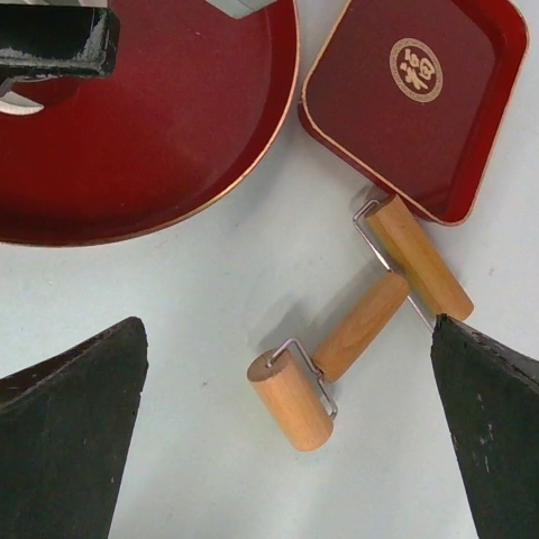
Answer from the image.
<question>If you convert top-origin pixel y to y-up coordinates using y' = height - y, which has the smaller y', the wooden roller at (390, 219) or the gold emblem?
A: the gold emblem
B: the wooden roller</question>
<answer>B</answer>
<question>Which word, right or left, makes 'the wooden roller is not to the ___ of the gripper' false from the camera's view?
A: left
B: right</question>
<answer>B</answer>
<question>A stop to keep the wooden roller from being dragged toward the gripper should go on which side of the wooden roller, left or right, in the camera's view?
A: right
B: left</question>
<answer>B</answer>
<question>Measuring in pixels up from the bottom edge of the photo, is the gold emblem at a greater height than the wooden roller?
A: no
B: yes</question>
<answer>B</answer>
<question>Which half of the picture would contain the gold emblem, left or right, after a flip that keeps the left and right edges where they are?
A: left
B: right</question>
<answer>B</answer>
